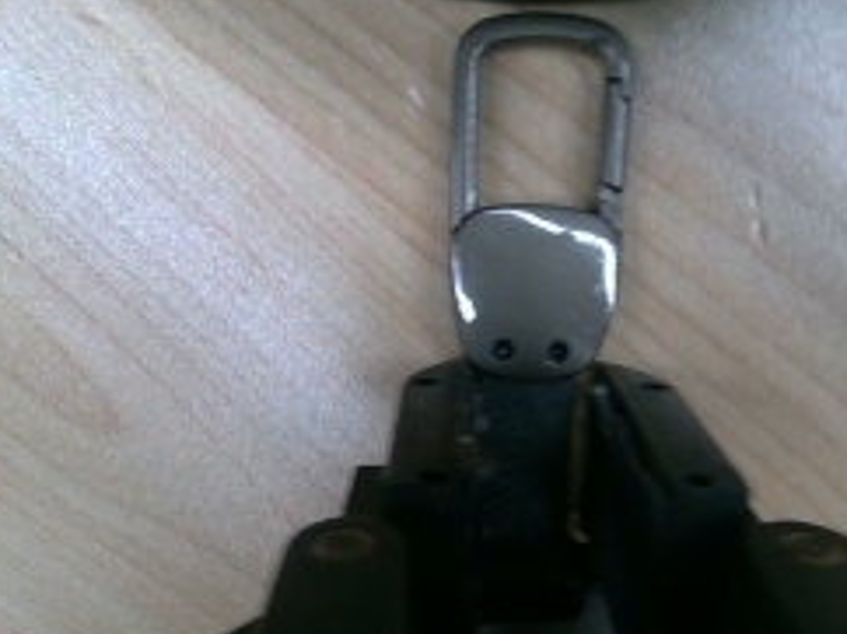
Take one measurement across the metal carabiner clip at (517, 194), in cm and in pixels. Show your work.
Real size ≈ 2.1 cm
Endpoints: (454, 192), (622, 199)
Size in the image = √((622 − 454)² + (199 − 192)²) = 168 px
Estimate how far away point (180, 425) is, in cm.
10.8
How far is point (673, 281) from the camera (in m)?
0.101
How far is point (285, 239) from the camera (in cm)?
10.0
